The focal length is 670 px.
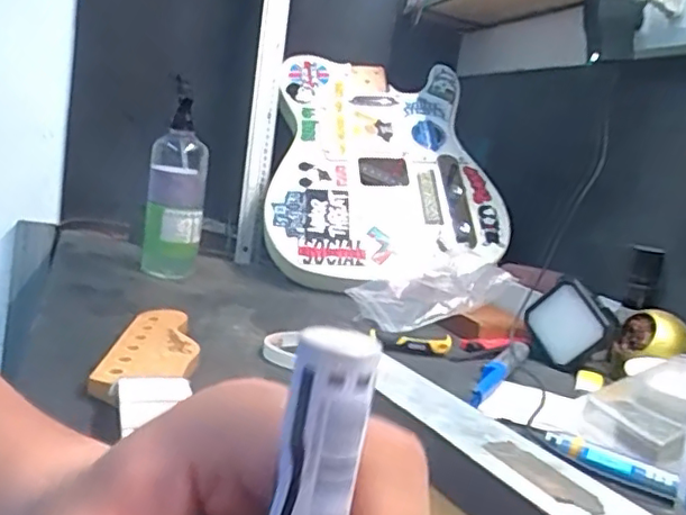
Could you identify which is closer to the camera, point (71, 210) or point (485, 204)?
point (485, 204)

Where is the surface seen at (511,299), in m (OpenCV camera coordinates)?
(0.193, 0.048, 0.767)

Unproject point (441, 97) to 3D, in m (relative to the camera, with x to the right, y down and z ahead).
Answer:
(0.155, -0.251, 1.048)

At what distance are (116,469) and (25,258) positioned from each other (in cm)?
89.4

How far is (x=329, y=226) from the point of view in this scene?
868mm

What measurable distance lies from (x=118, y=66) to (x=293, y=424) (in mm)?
1004

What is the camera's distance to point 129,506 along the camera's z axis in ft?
0.49

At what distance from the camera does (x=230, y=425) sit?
0.493ft

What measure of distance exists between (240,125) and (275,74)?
0.09 meters

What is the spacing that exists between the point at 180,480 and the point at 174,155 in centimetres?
68.7

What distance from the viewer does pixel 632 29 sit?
0.73 metres

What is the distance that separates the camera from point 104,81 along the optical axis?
1.01 meters

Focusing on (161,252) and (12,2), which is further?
(12,2)

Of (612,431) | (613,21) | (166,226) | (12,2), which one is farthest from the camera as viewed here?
(12,2)

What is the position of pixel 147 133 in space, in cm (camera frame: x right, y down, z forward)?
(-29.8, -18.9, 101.5)

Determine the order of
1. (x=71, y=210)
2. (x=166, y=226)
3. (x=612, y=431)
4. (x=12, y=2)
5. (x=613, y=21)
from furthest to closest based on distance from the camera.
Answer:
(x=71, y=210), (x=12, y=2), (x=166, y=226), (x=613, y=21), (x=612, y=431)

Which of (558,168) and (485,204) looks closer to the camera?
(485,204)

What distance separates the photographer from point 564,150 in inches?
43.66

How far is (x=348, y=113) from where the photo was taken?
98.7 cm

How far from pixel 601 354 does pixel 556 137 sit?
53.8 centimetres

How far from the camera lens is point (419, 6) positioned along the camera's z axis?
41.75 inches

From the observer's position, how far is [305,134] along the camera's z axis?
3.110ft

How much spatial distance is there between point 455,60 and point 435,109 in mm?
154
